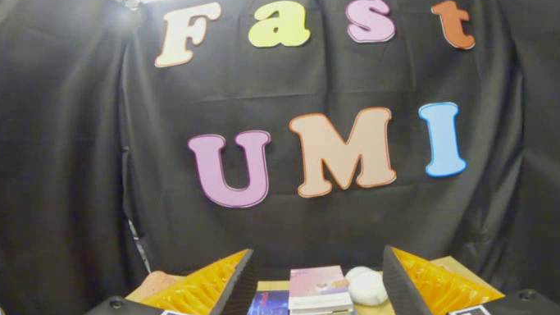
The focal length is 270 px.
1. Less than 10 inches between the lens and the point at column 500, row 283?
no
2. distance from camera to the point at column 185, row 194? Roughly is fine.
39 inches, roughly.
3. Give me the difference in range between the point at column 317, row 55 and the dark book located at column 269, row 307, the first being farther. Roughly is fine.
Looks like 10 inches.
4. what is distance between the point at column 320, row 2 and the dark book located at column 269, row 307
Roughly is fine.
They're about 48 inches apart.
